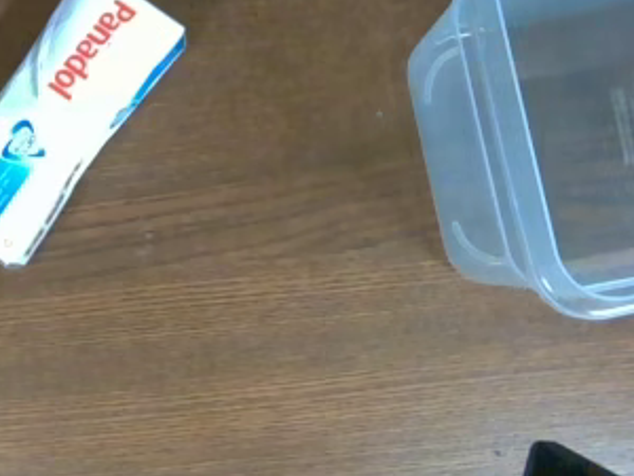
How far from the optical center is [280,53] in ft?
1.034

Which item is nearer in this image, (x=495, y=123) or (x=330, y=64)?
(x=495, y=123)

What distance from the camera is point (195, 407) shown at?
29.5 centimetres

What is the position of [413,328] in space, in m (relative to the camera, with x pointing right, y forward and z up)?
(0.041, 0.317, -0.040)

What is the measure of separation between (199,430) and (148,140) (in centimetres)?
13.0

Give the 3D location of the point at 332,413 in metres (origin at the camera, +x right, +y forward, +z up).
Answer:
(0.006, 0.307, -0.077)

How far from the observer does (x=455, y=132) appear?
299 mm

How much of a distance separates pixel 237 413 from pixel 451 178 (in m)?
0.137

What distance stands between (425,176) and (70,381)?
183mm

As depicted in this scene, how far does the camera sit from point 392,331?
315 millimetres

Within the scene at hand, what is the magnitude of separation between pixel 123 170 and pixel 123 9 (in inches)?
2.69

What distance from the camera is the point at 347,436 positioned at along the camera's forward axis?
308mm

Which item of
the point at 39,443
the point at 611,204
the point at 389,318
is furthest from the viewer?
the point at 611,204

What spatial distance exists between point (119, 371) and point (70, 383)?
0.022 m

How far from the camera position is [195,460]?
0.293 meters

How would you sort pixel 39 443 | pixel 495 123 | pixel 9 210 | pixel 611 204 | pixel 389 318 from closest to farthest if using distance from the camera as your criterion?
pixel 495 123 < pixel 9 210 < pixel 39 443 < pixel 389 318 < pixel 611 204

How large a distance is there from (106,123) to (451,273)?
165 mm

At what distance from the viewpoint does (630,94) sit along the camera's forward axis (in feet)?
1.129

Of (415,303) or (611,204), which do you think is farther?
(611,204)

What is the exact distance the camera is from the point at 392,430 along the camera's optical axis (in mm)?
312

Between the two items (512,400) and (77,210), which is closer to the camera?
(77,210)

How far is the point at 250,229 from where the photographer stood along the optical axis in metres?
0.306

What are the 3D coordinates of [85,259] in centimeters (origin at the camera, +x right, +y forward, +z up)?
(-10.1, 29.0, -0.9)
